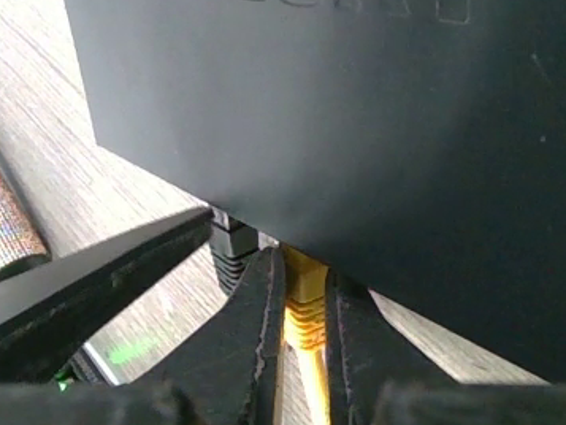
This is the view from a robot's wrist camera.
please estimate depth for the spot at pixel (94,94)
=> about 170 mm
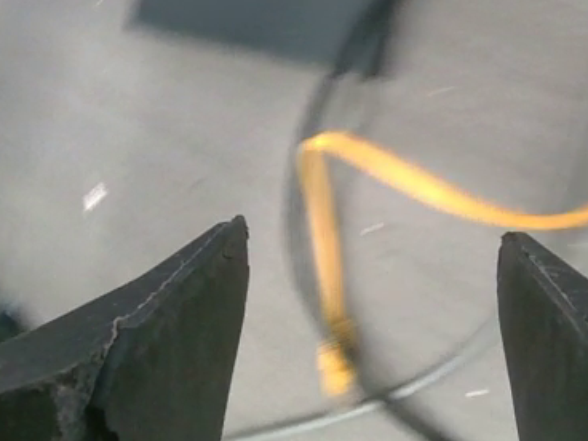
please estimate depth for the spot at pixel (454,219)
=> about 330 mm
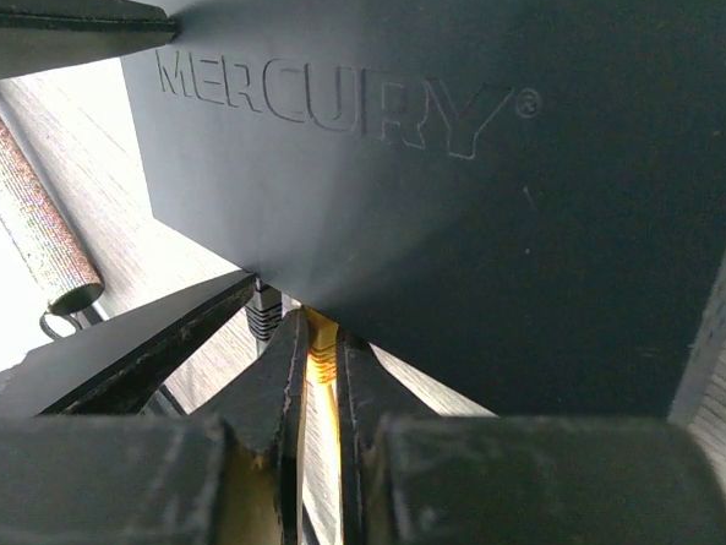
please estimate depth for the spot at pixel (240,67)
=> about 109 mm
